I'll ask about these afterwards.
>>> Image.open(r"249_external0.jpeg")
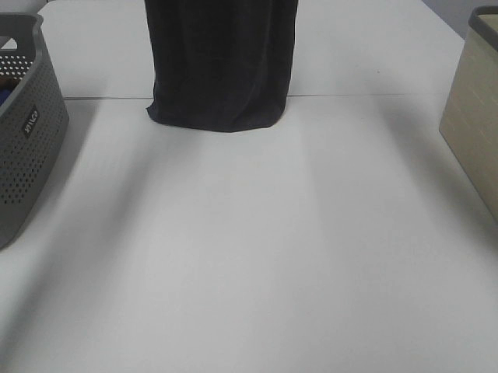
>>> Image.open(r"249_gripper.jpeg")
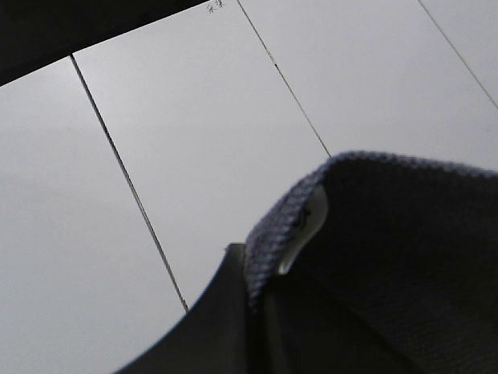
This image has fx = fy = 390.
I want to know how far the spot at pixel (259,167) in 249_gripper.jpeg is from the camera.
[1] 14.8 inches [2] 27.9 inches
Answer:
2
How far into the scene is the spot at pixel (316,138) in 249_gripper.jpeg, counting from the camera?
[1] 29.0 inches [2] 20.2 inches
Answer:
1
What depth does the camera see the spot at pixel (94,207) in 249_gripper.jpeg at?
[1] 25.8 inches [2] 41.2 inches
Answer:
1
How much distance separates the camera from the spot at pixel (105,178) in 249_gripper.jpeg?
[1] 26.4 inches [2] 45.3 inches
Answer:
1
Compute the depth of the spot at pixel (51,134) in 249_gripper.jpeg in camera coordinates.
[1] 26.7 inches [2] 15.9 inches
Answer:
1
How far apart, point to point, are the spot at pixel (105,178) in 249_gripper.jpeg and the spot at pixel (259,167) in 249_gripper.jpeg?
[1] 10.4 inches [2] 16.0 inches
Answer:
1
